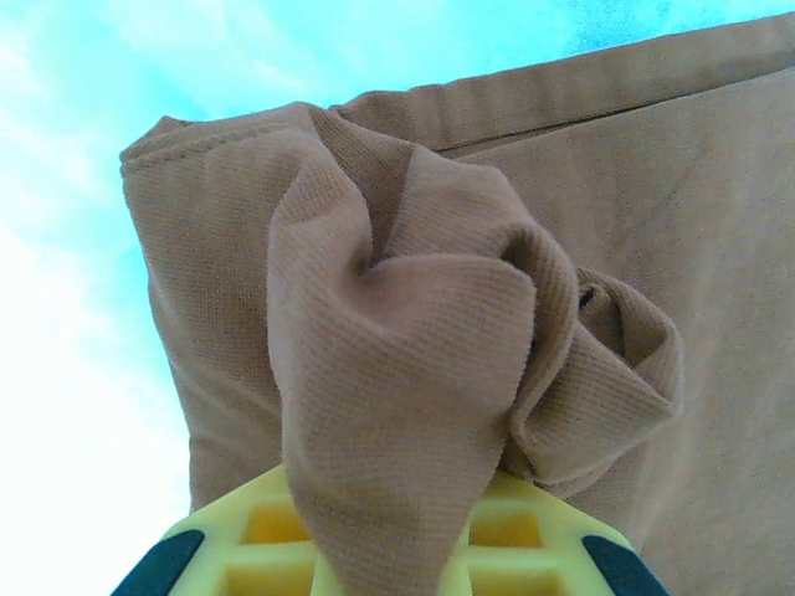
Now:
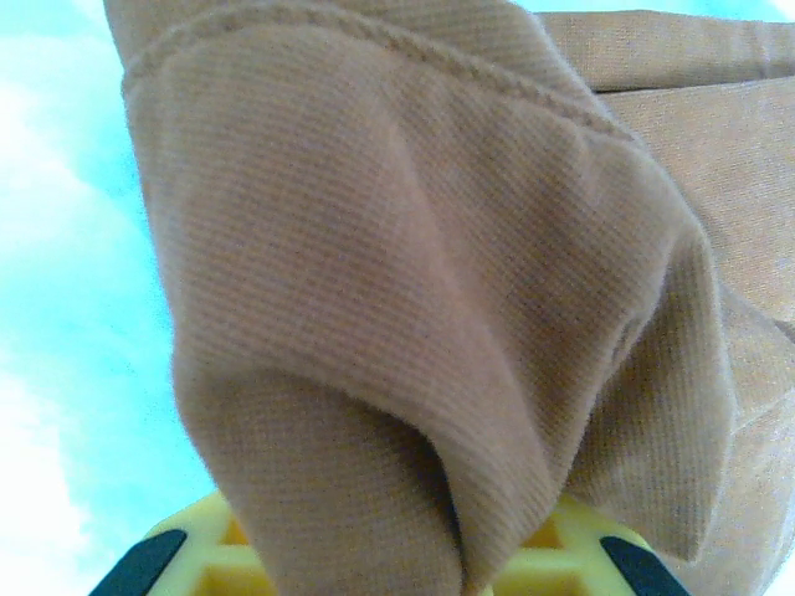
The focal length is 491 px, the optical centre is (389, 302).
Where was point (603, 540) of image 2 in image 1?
on the gripper
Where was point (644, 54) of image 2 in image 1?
[722, 147]
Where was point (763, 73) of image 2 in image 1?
out of view
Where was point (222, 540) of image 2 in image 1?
on the gripper
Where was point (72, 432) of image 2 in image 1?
hidden
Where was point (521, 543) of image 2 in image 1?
on the gripper
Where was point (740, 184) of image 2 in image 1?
out of view
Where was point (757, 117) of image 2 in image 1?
out of view
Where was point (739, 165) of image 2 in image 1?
out of view
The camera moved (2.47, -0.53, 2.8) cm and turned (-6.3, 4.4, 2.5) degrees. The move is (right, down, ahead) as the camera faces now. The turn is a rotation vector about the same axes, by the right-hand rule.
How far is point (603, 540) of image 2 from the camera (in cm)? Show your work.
In image 1: it moves with the camera, so can't triangulate
Depth ~ 6.1 cm
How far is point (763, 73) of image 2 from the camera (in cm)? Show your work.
In image 1: out of view, so can't triangulate
Depth ~ 14.3 cm
